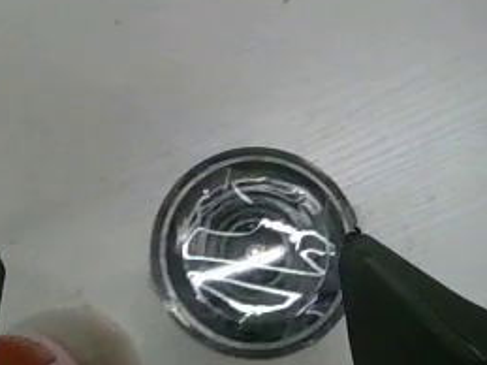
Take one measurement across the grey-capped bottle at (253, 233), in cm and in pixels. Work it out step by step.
True size ~ 6.2 cm
Endpoints: (232, 354), (269, 150)
Size in pixels = sqrt((269 - 232)**2 + (354 - 150)**2) = 207 px
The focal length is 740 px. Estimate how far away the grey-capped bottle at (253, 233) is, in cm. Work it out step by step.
Distance from the camera = focal length * true size / size in pixels = 740 * 6.2 / 207 = 22.2 cm
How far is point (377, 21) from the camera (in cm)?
36.5
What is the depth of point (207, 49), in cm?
36.9
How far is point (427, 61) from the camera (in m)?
0.36
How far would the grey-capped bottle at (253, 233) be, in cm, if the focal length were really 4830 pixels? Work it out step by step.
Distance from the camera = focal length * true size / size in pixels = 4830 * 6.2 / 207 = 144.7 cm
